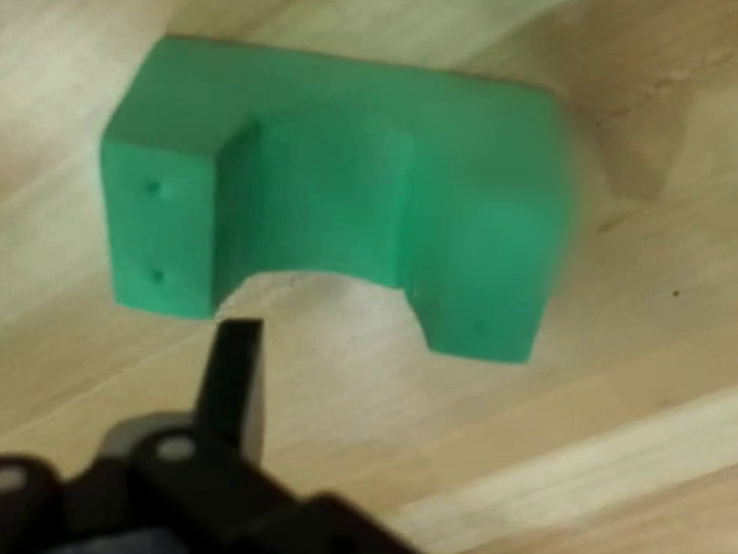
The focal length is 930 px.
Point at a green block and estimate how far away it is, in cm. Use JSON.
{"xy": [339, 186], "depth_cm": 16.5}
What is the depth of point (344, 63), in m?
0.172
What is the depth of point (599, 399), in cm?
22.3
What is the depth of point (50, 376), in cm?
23.8
